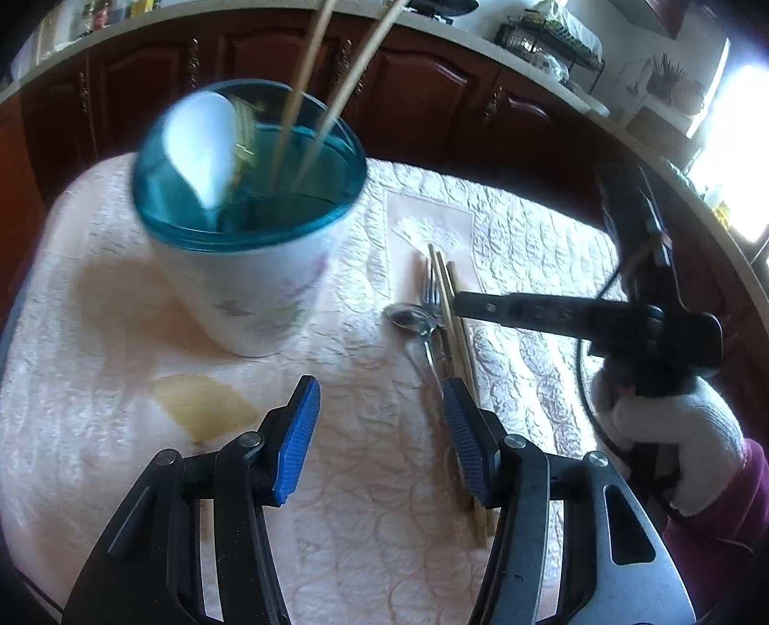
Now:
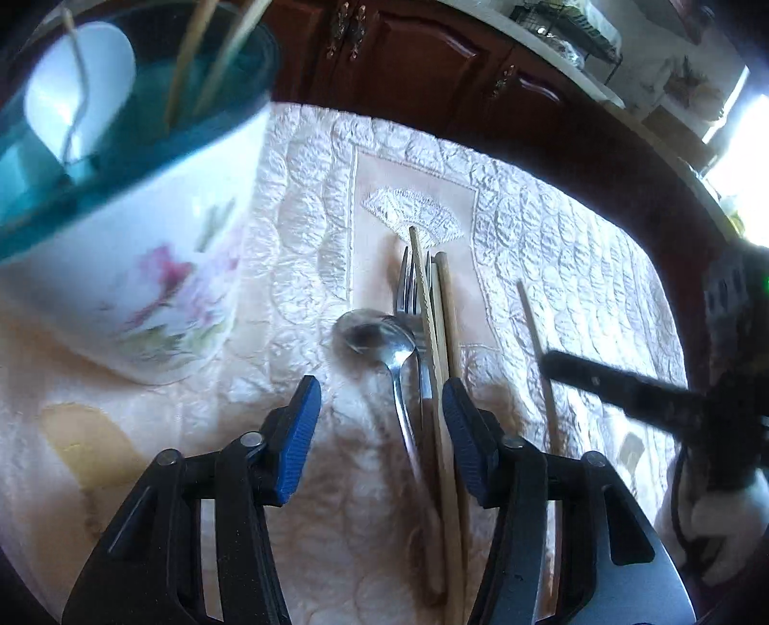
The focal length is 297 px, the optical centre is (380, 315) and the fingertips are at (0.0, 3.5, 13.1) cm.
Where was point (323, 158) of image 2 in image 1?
[362, 197]
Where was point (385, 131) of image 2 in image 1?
[404, 173]
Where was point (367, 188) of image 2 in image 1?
[395, 217]
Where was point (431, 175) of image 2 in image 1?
[439, 205]
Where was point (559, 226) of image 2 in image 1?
[541, 235]
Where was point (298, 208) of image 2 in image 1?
[348, 234]
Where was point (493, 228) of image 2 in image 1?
[488, 241]
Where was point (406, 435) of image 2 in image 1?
[438, 381]
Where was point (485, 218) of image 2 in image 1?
[481, 234]
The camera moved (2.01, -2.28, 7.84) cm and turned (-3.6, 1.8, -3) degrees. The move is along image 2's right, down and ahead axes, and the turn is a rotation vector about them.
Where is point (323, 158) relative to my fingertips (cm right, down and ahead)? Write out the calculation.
Same point in image 1: (362, 197)
Lens distortion: too large to triangulate
Depth ≈ 18.3 cm
Right of the camera ≈ -3.9 cm
Down from the camera ≈ -10.9 cm
Offset = (right, down, depth) − fingertips = (-3.9, -10.9, 18.3) − (0.0, 3.5, 13.1) = (-3.9, -14.4, 5.2) cm
Would the fingertips close on that exact spot? no
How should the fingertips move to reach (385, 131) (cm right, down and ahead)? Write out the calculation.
Same point in image 1: (404, 173)
Lens distortion: too large to triangulate
Depth ≈ 19.4 cm
Right of the camera ≈ 0.4 cm
Down from the camera ≈ -13.9 cm
Offset = (right, down, depth) − fingertips = (0.4, -13.9, 19.4) − (0.0, 3.5, 13.1) = (0.4, -17.4, 6.3) cm
Would the fingertips close on that exact spot? no
